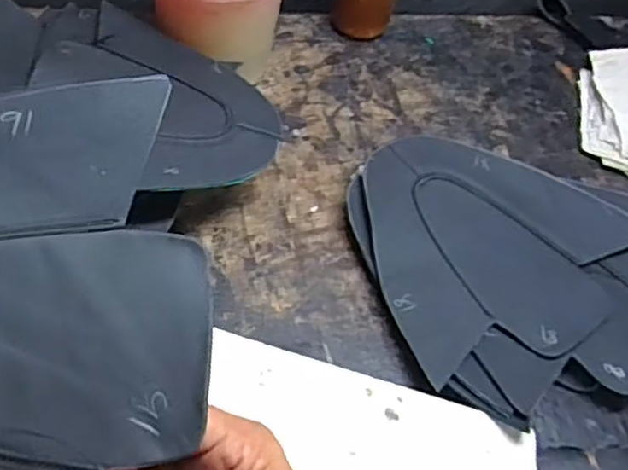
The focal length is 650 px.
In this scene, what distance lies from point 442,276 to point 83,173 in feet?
0.981

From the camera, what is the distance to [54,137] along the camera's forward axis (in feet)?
0.853

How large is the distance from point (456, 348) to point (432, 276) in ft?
0.179

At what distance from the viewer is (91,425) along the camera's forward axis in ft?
0.786

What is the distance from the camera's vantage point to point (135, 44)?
50.6cm

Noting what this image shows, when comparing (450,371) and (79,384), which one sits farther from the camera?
(450,371)

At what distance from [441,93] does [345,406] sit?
354 millimetres

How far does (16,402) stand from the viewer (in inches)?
9.34

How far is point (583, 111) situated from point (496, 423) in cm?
36.4

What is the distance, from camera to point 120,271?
25.9 cm

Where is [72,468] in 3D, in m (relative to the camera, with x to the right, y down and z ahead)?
(-0.087, 0.083, 0.233)

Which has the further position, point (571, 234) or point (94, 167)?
point (571, 234)

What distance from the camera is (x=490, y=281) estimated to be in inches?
19.46

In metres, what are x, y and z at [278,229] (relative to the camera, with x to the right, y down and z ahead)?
(-0.030, -0.006, 0.520)

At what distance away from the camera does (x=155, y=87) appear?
0.276m

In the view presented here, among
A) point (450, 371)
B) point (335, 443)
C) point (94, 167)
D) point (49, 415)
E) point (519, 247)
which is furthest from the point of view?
point (519, 247)

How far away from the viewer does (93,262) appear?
25.9 cm

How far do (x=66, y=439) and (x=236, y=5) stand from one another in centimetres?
37.9

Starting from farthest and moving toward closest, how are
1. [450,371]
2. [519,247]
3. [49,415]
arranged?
1. [519,247]
2. [450,371]
3. [49,415]

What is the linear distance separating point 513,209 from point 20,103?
1.313ft

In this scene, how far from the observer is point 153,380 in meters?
0.247

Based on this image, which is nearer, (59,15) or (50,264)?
(50,264)

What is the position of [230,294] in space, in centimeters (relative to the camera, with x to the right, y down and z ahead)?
(-6.2, 4.2, 47.5)
